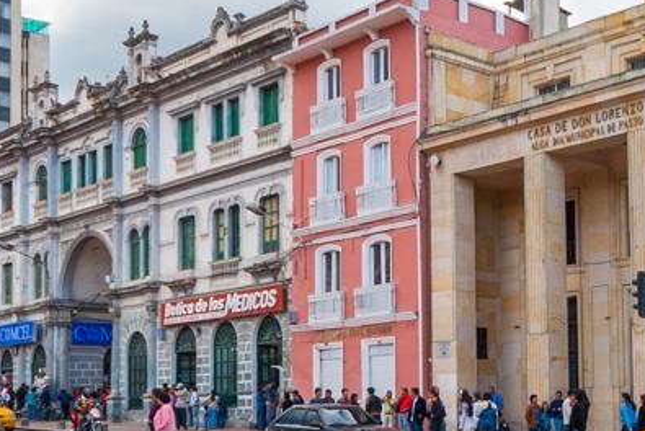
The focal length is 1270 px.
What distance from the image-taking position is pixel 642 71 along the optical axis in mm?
29177

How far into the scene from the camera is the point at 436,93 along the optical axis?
119ft

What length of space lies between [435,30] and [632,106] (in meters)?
8.64

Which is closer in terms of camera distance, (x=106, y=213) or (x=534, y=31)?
(x=534, y=31)

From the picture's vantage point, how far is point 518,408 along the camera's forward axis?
35281mm

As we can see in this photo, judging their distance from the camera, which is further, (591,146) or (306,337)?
(306,337)

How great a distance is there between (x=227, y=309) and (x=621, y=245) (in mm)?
15596

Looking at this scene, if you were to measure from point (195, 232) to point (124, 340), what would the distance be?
6.29 meters

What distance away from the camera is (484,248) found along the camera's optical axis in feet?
120

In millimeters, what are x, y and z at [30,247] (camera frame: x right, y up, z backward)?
(-12913, -1399, -57029)

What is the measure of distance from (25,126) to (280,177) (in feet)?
65.6

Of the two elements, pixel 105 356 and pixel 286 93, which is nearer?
pixel 286 93

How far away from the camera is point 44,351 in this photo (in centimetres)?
5506

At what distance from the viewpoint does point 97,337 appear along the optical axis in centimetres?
5309

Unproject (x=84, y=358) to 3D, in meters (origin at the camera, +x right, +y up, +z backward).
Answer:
(-10.14, -6.08, -54.93)

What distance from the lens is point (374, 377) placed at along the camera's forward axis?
37.3 metres

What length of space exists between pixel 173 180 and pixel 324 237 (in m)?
9.65

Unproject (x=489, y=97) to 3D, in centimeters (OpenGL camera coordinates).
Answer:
(491, 349, -3736)

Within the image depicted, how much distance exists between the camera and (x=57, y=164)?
55.7 meters

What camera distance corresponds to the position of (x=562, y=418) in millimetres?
29523

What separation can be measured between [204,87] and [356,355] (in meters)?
12.8

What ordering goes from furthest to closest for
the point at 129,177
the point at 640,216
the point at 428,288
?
the point at 129,177, the point at 428,288, the point at 640,216

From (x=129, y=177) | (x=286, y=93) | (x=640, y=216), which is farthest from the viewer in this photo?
(x=129, y=177)
